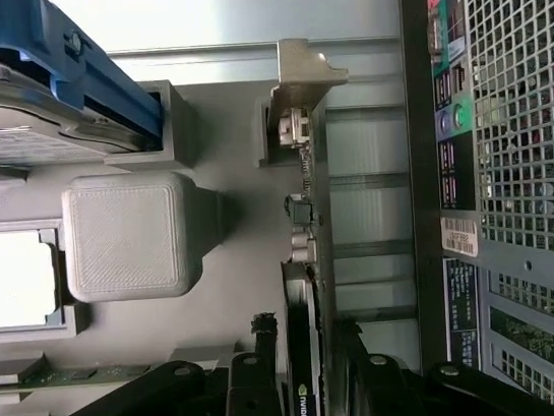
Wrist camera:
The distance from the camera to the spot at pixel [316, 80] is 11 cm.
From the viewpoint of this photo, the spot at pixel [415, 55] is 22 cm away.
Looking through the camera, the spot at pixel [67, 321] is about 22 cm away.
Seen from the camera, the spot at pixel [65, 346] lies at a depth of 23 cm.
